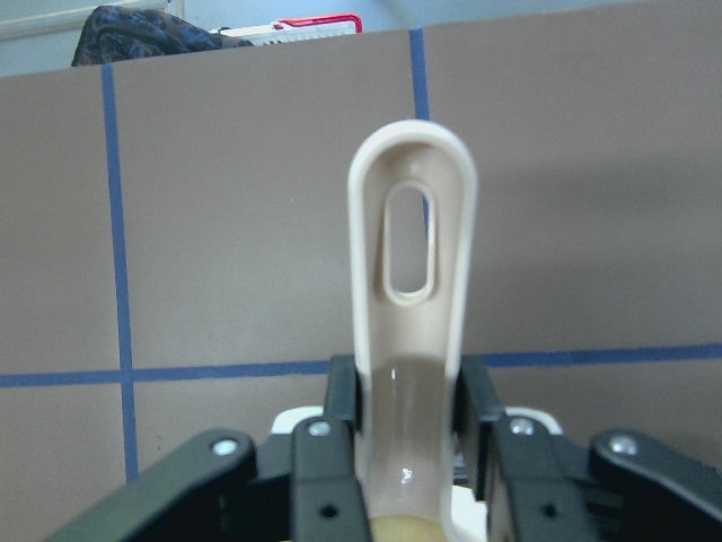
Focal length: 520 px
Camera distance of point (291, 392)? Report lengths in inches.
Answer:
I'd say 15 in.
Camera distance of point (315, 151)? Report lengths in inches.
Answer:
I'd say 15 in.
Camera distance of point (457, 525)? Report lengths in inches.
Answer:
I'd say 7 in.
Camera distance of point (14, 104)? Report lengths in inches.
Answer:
I'd say 16 in.
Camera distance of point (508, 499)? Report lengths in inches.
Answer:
I'd say 3 in.
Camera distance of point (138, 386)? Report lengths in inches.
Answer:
I'd say 15 in.
